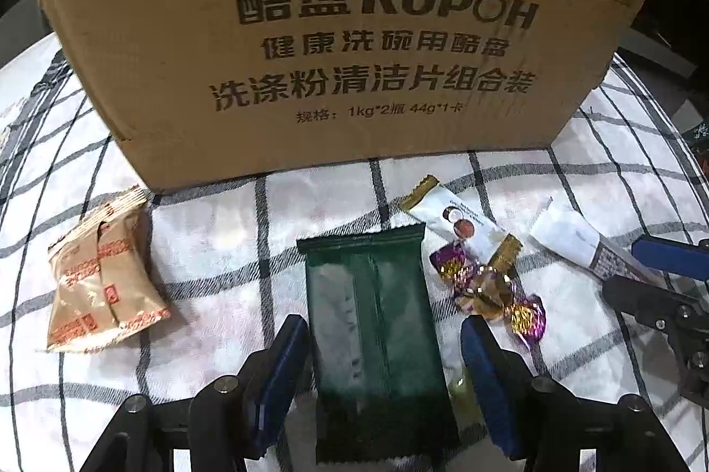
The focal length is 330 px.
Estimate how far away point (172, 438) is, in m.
0.060
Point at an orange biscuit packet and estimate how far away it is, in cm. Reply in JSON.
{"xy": [106, 297], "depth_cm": 9.0}
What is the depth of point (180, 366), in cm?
11.0
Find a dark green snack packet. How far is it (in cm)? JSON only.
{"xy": [383, 403], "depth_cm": 10.8}
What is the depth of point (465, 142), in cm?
16.5
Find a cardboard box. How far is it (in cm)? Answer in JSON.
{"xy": [240, 24], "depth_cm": 7.9}
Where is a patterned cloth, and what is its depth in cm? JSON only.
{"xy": [228, 268], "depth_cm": 13.2}
